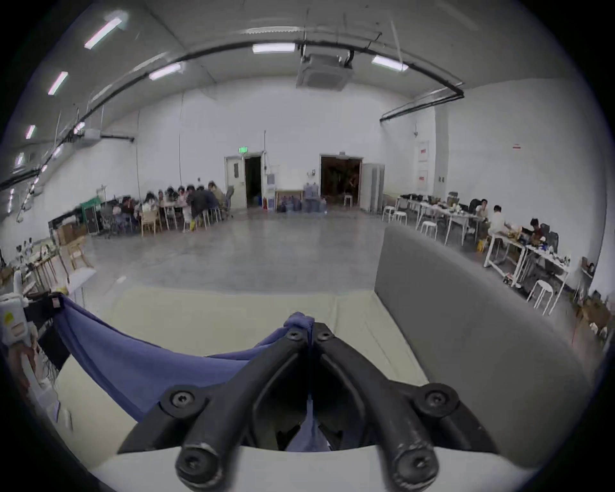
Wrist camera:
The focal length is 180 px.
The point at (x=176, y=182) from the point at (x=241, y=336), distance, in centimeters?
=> 731.2 cm.
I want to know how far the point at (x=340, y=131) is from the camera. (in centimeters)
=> 590.7 cm.
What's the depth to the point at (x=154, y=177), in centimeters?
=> 522.9 cm.
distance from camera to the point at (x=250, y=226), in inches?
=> 168.9 in.
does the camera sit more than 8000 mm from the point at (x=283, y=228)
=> No.
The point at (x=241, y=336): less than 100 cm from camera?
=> Yes.
